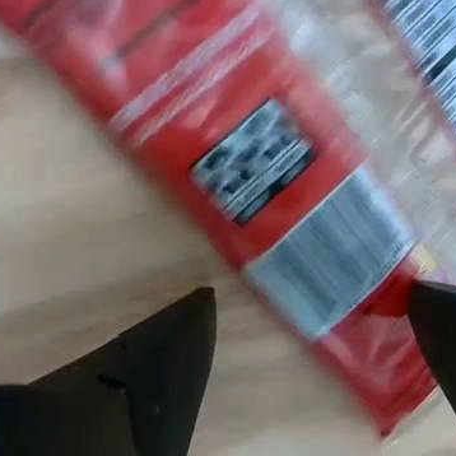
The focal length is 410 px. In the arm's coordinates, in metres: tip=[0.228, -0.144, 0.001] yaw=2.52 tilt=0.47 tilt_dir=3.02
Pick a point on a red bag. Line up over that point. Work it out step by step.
Red bag: at (282, 214)
Going straight down, the gripper lands at: (310, 303)
Error right in the picture ≈ -0.012 m
Error up in the picture ≈ 0.026 m
Picture right, in the arm's axes = (cos(yaw), sin(yaw)) = (cos(2.52), sin(2.52)) = (-0.813, 0.582)
Picture up, in the arm's axes = (-sin(yaw), cos(yaw)) = (-0.582, -0.813)
Move = error right × picture right + error up × picture up = -0.012 × (-0.813, 0.582) + 0.026 × (-0.582, -0.813) = (-0.005, -0.028) m
Goal = tip + move = (0.228, -0.144) + (-0.005, -0.028) = (0.223, -0.172) m
Length of the move = √((-0.005)² + (-0.028)²) = 0.028 m
Lined up before the move (within 0.02 m)? 0.028 ≥ 0.02, so no
